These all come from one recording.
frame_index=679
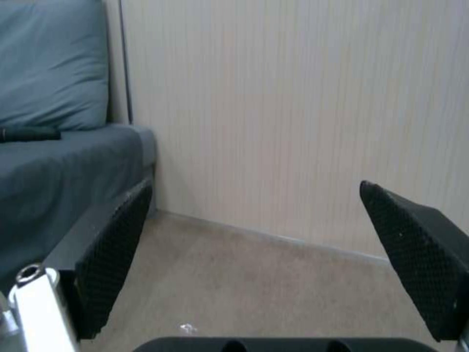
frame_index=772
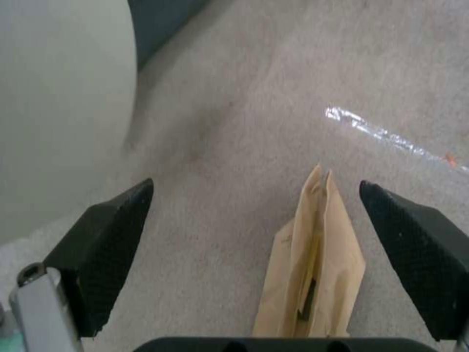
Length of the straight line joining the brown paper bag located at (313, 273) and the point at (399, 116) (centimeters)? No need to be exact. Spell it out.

Twenty-three centimetres

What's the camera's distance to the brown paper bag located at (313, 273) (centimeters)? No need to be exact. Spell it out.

Twenty-six centimetres

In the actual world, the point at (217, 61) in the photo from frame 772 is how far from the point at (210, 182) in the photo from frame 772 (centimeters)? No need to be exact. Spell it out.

Twenty-three centimetres

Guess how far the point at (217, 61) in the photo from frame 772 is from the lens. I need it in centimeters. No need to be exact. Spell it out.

Fifty-one centimetres

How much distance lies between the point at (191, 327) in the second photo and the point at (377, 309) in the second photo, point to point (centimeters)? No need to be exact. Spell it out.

Twenty centimetres

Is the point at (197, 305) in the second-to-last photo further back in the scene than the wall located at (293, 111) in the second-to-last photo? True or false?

False

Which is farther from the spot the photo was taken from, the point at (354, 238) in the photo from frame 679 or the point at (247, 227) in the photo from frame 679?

The point at (247, 227) in the photo from frame 679

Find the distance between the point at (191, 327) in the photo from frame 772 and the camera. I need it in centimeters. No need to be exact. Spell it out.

Twenty-eight centimetres

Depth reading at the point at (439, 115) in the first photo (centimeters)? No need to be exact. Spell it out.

Sixty-two centimetres

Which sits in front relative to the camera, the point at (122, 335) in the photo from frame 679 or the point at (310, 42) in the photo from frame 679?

The point at (122, 335) in the photo from frame 679

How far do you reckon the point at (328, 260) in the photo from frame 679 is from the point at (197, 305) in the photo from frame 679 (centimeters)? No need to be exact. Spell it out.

Forty-three centimetres

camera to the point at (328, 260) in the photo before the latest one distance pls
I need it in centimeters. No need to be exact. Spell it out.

Seventy-seven centimetres

